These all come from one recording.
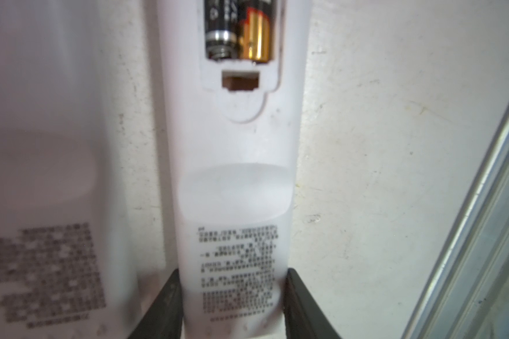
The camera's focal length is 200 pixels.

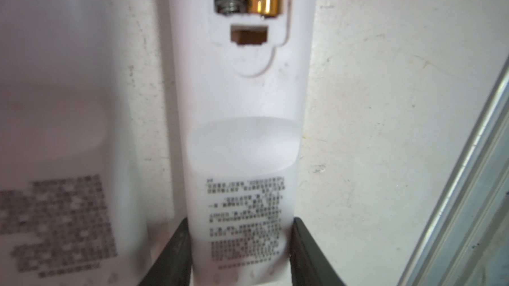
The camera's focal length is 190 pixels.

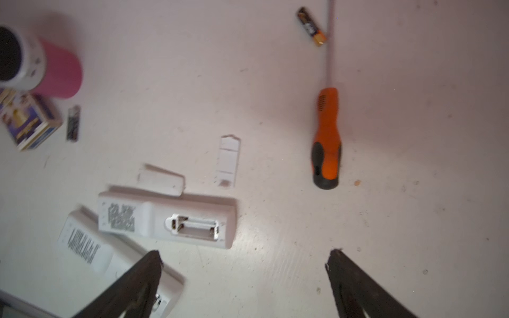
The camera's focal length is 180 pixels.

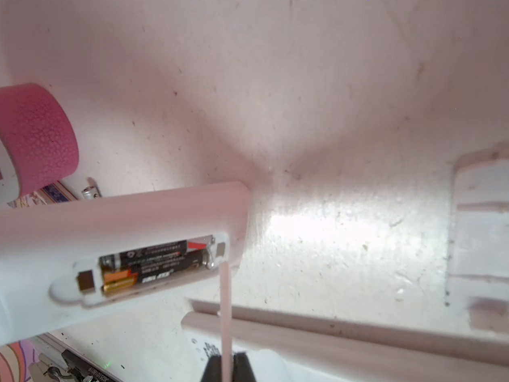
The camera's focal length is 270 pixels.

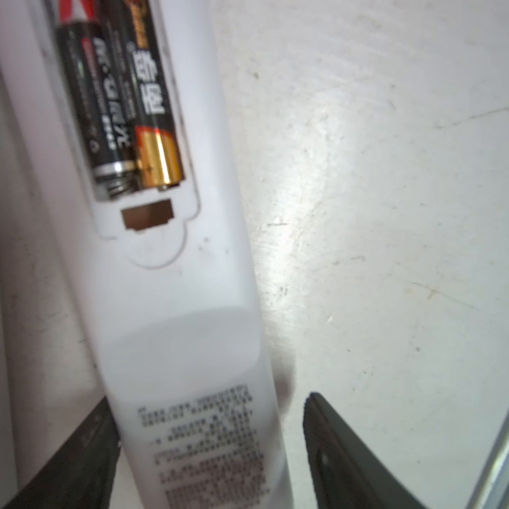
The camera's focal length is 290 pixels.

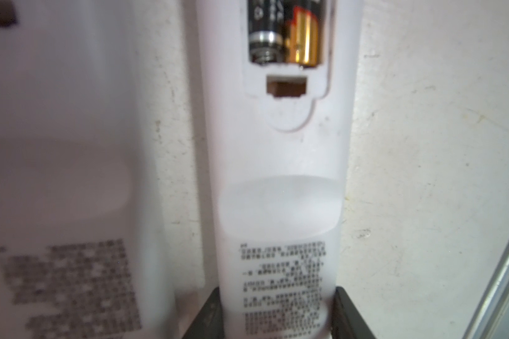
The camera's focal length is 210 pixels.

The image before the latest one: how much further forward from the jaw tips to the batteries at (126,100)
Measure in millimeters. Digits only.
10
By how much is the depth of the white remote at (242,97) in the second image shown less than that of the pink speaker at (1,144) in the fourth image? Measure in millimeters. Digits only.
82
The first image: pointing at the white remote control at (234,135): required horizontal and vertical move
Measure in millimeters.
right by 2 and up by 68
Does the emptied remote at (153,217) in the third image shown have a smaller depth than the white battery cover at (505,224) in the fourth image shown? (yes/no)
No.
